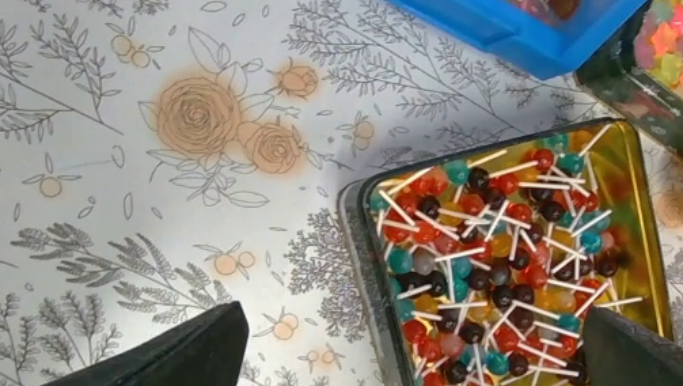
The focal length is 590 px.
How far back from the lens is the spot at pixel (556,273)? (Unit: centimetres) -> It's roughly 35.0 cm from the lens.
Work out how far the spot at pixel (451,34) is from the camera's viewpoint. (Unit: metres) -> About 0.351 m from the camera.
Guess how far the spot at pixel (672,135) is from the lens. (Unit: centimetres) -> The camera is 36.6 cm from the spot at pixel (672,135).
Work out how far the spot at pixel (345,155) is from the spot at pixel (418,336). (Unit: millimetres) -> That's roughly 110 mm.
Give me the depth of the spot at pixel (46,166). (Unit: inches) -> That's 11.8 in.
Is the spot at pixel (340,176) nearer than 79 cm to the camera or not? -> Yes.
